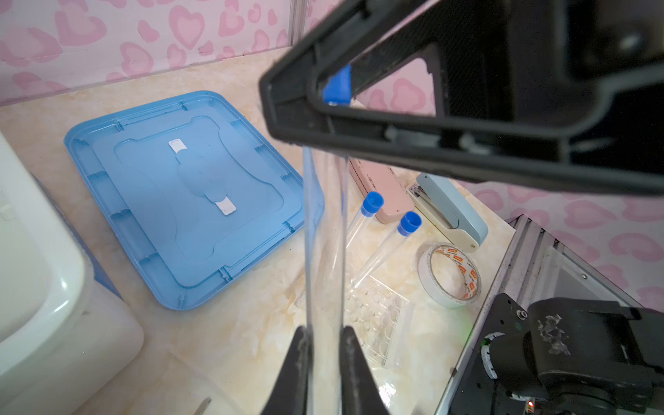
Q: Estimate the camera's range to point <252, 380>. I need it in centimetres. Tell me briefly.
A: It's roughly 24.9 cm from the lens.
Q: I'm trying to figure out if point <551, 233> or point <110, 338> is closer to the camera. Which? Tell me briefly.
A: Point <110, 338> is closest.
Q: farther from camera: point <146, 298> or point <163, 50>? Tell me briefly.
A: Point <163, 50>, I'd say.
